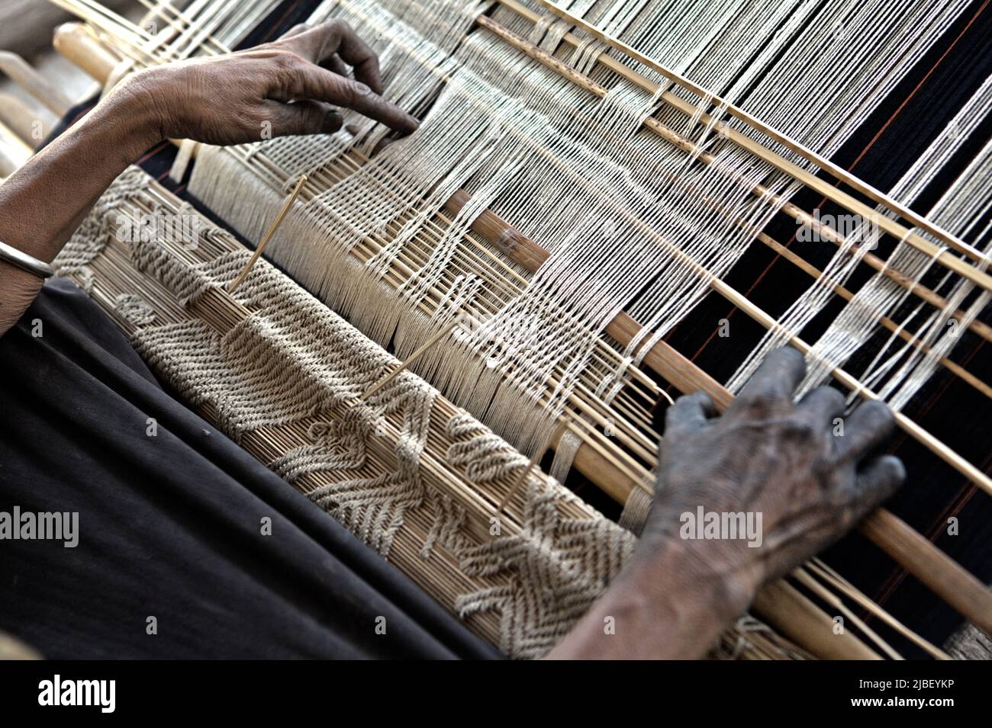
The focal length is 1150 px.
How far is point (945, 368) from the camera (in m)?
0.609
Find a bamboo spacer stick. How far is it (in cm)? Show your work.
Position in the image: (268, 235)
Edge pixels: (231, 292), (306, 175)
Apparent size = sqrt((306 - 231)^2 + (292 - 175)^2) = 139 px
Actual size ≈ 8.5 cm
Distance = focal length * actual size / apparent size = 1150 * 8.5 / 139 = 70.3 cm
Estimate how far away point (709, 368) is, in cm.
64.0
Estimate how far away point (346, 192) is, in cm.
71.4
